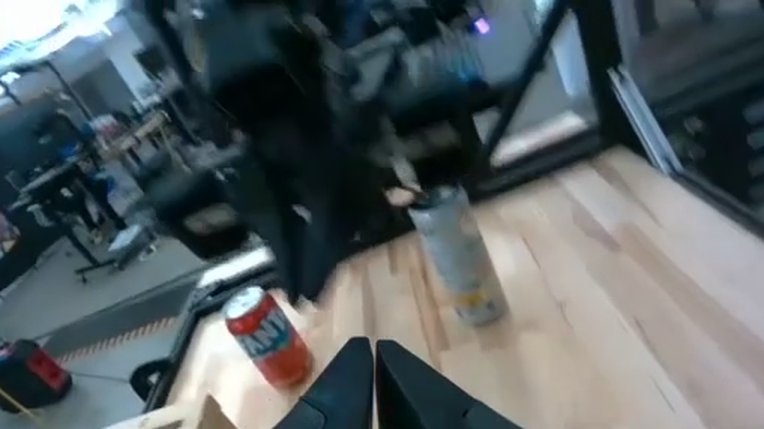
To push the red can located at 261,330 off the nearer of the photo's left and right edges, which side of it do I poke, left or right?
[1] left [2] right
[2] right
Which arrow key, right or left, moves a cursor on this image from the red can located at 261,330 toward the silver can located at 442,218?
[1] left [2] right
[2] right
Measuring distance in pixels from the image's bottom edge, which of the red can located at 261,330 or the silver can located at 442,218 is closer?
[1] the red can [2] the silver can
[1] the red can
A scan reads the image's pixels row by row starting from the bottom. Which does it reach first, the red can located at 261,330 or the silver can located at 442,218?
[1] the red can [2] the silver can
[1] the red can
